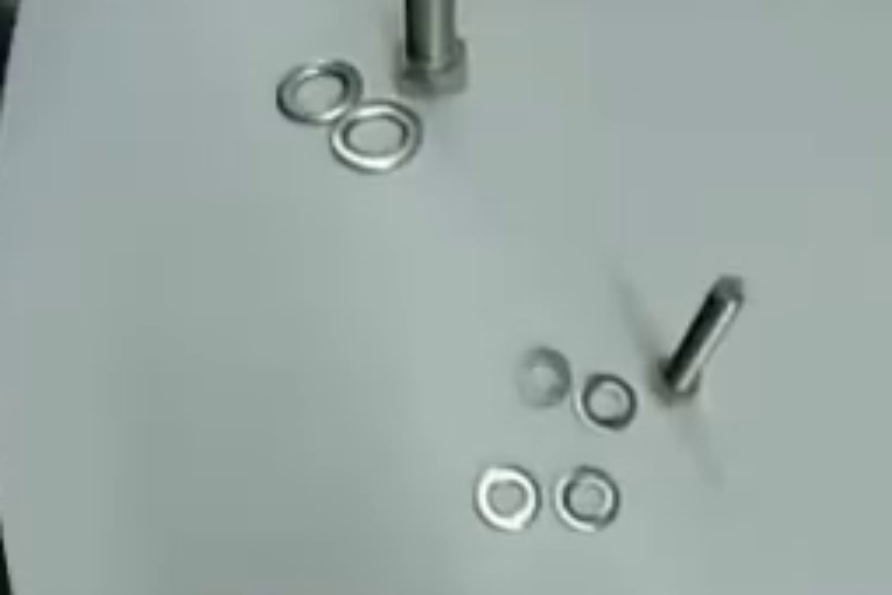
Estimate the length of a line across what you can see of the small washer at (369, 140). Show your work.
True span ≈ 3.6 cm
Edge pixels: (336, 157), (417, 116)
Span in pixels = √((417 − 336)² + (157 − 116)²) = 91 px
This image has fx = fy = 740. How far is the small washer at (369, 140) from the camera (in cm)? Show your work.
Depth = focal length × true span ÷ span in pixels = 740 × 3.6 ÷ 91 = 29.3 cm
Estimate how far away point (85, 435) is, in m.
0.213
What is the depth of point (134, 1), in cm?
32.4
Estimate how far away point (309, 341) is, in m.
0.237
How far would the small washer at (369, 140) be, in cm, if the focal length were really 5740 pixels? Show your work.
Depth = focal length × true span ÷ span in pixels = 5740 × 3.6 ÷ 91 = 227.1 cm
